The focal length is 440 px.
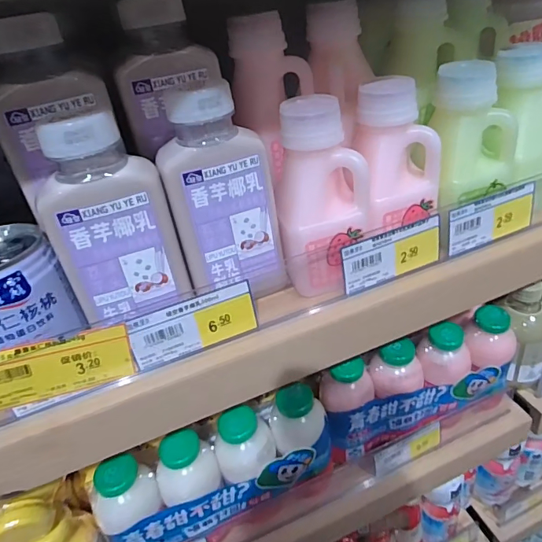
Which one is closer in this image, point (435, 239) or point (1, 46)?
point (1, 46)

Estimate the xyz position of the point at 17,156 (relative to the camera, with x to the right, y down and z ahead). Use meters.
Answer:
(-0.148, -0.067, 0.256)

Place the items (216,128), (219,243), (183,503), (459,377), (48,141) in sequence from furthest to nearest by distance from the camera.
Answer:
(459,377), (183,503), (219,243), (216,128), (48,141)

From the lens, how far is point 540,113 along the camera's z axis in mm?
328

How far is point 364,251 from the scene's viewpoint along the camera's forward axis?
0.30 m

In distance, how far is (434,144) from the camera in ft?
0.97

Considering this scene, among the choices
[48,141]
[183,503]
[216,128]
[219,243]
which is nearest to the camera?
[48,141]

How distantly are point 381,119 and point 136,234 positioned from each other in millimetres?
175

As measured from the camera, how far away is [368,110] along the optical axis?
28.7 centimetres

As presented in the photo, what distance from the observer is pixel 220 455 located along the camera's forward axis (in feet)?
1.28

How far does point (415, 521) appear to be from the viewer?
610 millimetres

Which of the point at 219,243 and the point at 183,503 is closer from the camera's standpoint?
the point at 219,243

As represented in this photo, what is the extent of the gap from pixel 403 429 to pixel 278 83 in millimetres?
356

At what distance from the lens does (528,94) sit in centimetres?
32.0

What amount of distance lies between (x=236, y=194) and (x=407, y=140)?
0.12 metres

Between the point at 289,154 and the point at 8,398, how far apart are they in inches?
8.62

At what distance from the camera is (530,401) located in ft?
1.70

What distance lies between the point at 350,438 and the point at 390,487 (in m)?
0.07

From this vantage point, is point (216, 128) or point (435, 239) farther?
point (435, 239)

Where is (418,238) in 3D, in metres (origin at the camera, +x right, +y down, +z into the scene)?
(0.105, -0.024, 0.312)

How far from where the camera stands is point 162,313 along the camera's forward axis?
0.875 feet

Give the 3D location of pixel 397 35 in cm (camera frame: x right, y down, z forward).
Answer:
(10.1, -18.8, 33.8)

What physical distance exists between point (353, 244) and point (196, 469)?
0.24 metres
